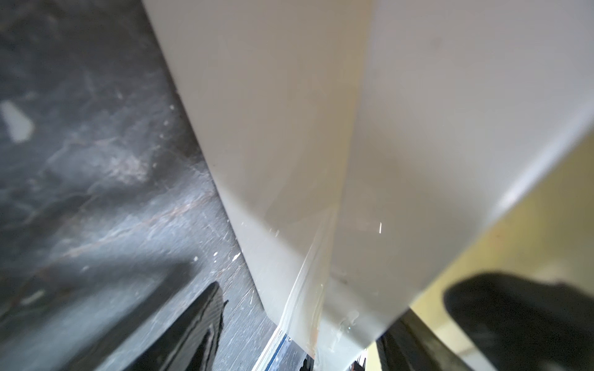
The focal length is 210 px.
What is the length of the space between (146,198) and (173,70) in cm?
3.7

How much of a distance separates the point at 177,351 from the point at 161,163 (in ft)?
0.172

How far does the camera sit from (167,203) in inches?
2.79

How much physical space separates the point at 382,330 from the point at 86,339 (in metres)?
0.097

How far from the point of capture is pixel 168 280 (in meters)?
0.082

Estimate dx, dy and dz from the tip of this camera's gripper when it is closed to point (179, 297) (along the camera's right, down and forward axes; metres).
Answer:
(-0.051, -0.001, -0.005)

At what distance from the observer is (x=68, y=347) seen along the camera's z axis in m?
0.060

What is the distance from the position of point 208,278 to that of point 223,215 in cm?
3.3

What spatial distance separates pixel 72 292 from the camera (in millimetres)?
56

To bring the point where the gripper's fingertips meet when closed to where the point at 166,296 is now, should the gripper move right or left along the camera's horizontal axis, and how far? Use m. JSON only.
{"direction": "left", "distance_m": 0.053}

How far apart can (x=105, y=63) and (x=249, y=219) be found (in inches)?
2.43

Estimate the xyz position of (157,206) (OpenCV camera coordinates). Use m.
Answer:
(-0.045, 0.009, 0.068)

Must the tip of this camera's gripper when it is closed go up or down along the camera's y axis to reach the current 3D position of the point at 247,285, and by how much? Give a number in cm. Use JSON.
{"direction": "down", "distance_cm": 1.9}

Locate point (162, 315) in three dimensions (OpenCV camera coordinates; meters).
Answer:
(-0.056, 0.054, 0.086)

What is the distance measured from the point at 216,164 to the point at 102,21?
0.043 metres

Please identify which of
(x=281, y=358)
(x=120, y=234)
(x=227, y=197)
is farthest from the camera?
(x=281, y=358)

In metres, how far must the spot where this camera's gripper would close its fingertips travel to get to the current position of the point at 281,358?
0.275

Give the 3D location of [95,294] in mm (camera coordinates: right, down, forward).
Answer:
(-59, 32, 61)

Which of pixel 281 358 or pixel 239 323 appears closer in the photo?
pixel 239 323

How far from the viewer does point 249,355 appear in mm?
196

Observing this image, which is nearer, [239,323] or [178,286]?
[178,286]

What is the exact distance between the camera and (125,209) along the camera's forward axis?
0.060m

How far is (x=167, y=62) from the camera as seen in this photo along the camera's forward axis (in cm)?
5.6

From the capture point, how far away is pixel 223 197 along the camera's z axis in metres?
0.087

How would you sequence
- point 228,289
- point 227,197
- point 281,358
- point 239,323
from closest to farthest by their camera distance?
point 227,197 → point 228,289 → point 239,323 → point 281,358

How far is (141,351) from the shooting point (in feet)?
0.273

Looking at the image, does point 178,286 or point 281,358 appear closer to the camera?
point 178,286
